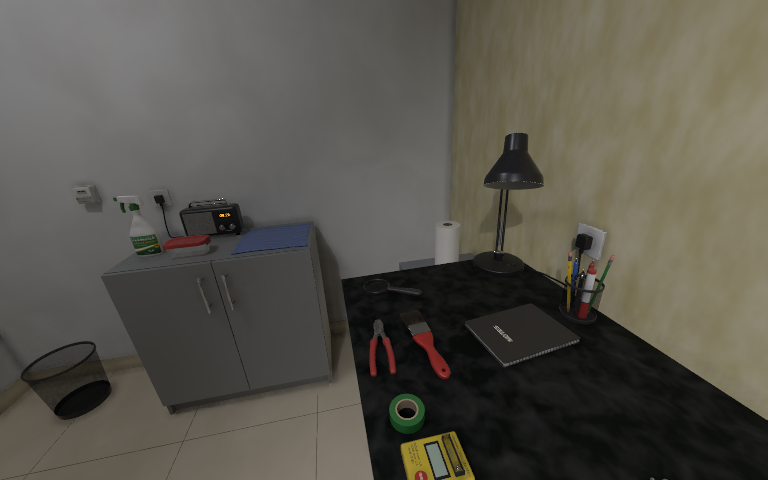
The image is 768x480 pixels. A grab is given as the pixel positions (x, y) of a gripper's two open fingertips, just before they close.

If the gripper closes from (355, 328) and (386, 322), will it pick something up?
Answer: No

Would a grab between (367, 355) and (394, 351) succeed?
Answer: Yes

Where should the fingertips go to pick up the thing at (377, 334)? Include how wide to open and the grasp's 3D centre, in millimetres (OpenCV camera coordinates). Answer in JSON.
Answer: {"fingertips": [[366, 348], [394, 344]], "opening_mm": 65, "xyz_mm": [-8, 250, 672]}

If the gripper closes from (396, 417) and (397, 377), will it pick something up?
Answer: No

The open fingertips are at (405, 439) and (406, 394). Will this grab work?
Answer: Yes

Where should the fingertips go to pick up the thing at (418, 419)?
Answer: [[383, 415], [429, 415]]

